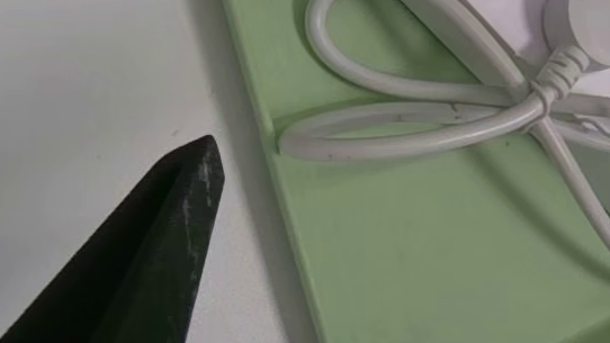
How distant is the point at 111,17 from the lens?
0.212 m

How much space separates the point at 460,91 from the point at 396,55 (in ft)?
0.090

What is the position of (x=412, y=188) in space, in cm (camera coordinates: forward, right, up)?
(24.0, 3.6, -0.6)

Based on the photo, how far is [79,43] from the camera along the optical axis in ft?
0.689

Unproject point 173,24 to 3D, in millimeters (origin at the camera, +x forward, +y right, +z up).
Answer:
(218, -36, 42)

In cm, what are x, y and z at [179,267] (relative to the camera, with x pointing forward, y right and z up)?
(10.8, -1.7, -1.4)

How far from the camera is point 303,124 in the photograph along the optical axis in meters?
0.218

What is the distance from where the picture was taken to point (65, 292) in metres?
0.091

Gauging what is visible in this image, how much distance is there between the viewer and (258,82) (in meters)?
0.212

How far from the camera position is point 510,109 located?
0.206 meters

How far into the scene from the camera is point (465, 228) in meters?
0.246

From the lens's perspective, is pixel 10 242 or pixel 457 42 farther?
pixel 457 42

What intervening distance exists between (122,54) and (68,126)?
0.024 metres

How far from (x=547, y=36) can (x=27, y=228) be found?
157 mm

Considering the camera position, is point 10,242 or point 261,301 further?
point 261,301

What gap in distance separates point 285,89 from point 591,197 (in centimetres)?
10.3

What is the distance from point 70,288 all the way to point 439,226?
0.552 feet

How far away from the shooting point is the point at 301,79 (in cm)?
22.6

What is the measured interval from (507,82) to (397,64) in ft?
0.131

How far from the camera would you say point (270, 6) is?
0.224 m
